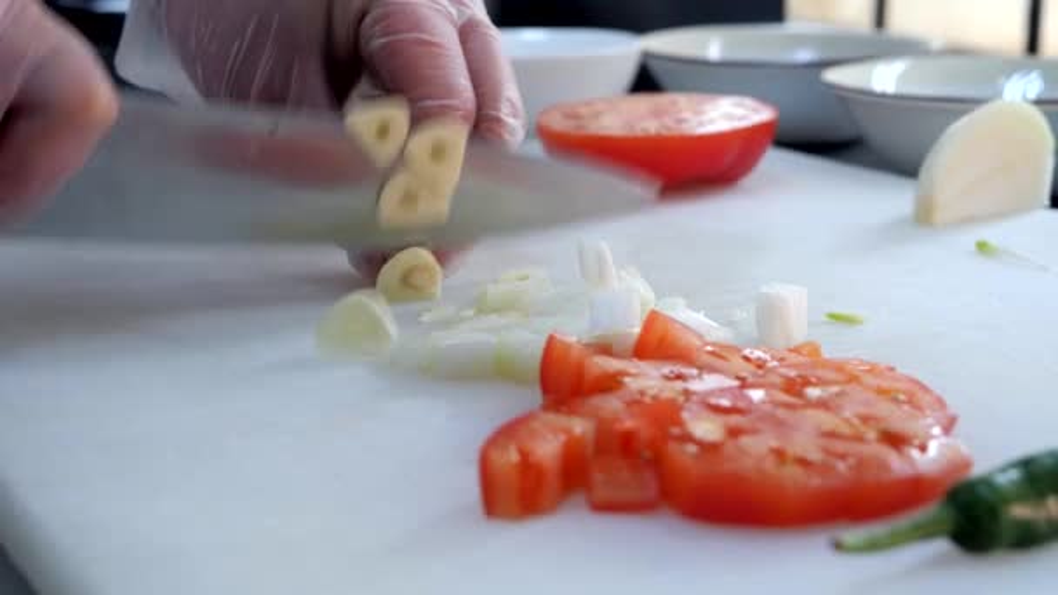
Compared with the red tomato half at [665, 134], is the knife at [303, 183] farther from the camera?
no

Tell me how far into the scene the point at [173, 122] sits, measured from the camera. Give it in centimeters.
Maybe 57.6 centimeters.

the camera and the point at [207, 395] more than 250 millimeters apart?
yes

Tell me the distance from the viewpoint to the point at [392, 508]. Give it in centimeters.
48.0 centimeters, roughly.

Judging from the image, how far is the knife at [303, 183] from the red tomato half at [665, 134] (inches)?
Around 6.3 inches.

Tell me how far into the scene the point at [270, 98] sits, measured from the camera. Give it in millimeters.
Close to 694 millimeters.

